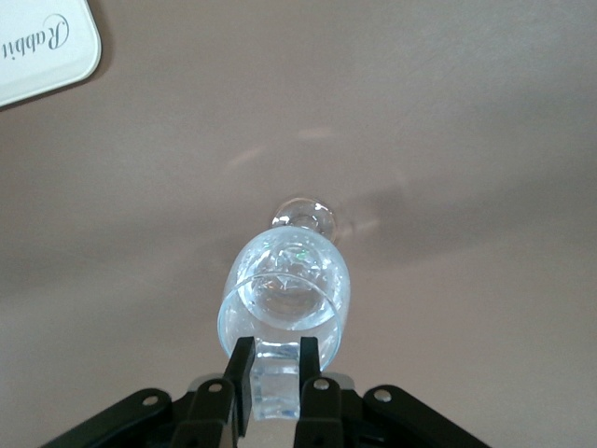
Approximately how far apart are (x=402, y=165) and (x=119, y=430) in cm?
31.6

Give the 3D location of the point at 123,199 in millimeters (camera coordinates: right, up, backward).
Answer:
(-190, 28, -386)

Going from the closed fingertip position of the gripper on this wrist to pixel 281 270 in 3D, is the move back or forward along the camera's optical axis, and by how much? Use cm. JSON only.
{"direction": "forward", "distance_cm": 5.8}

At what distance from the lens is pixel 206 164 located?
36.8 cm

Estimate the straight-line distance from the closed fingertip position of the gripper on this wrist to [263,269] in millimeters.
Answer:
68

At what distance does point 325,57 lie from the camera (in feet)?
1.095

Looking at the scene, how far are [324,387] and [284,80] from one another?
0.297 metres

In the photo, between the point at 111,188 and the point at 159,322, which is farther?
the point at 159,322

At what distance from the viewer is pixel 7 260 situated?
0.417 m

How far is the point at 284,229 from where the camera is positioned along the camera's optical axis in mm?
240

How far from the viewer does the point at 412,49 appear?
0.325m

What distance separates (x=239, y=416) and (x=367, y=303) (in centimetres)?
28.4

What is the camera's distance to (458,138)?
341 millimetres

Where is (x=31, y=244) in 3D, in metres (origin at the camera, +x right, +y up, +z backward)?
(-0.308, -0.021, -0.409)

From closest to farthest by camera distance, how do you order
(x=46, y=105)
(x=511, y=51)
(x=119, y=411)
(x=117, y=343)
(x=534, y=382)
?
1. (x=119, y=411)
2. (x=511, y=51)
3. (x=46, y=105)
4. (x=534, y=382)
5. (x=117, y=343)

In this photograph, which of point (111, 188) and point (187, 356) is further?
point (187, 356)

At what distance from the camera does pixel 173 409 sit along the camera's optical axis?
0.112 m

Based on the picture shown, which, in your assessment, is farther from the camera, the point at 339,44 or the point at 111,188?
the point at 111,188

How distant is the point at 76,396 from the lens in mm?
458

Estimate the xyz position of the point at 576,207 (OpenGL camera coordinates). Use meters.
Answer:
(0.267, 0.017, -0.346)

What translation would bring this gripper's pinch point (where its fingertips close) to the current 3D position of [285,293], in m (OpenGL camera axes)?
(0.002, 0.020, -0.047)

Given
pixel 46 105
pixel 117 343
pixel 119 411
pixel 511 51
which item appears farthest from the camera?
pixel 117 343

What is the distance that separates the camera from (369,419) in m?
0.106

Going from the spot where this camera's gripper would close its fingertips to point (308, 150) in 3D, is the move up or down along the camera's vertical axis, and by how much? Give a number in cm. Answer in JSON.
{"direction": "up", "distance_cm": 13.3}

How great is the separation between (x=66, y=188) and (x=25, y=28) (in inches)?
6.15

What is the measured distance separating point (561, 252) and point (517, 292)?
2.26 inches

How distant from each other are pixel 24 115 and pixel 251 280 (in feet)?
1.122
